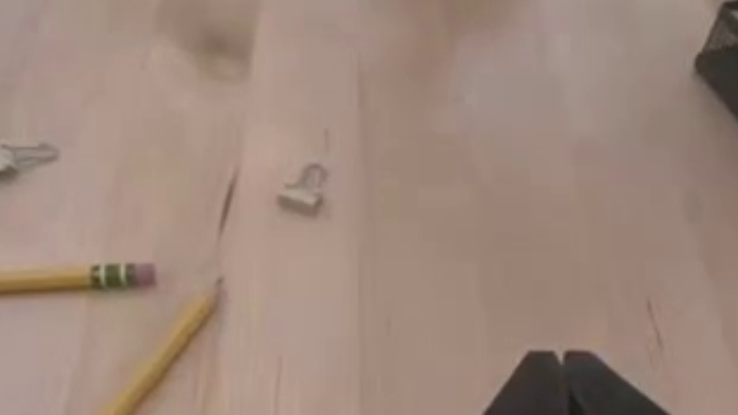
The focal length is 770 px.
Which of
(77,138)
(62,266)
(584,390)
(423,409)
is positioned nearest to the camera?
(584,390)

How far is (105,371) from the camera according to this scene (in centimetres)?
27.2

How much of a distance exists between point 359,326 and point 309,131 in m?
0.097

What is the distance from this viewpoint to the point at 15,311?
286 mm

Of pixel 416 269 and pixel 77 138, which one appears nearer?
pixel 416 269

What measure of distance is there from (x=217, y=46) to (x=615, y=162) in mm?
188

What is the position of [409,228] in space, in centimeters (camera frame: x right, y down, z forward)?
(1.7, 0.9, 30.9)

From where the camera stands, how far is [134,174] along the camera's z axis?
1.062 feet

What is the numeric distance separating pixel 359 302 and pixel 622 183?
0.129 meters

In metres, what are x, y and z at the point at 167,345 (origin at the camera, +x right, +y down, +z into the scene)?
(-0.067, 0.047, 0.273)

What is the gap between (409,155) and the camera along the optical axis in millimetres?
333

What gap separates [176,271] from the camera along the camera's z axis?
0.973ft

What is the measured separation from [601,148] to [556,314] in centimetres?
9.2

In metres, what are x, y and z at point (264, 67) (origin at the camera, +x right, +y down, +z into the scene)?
(-0.045, -0.062, 0.364)

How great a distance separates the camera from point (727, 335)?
280mm

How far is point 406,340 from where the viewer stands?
279 millimetres

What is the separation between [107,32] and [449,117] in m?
0.159

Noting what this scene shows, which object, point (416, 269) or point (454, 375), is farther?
point (416, 269)

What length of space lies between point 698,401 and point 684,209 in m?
0.091

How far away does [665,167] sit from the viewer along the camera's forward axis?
33.3 cm

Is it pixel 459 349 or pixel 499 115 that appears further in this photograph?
pixel 499 115

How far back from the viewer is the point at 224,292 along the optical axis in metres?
0.291

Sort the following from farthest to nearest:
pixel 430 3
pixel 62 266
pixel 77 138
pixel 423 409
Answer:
pixel 430 3 → pixel 77 138 → pixel 62 266 → pixel 423 409
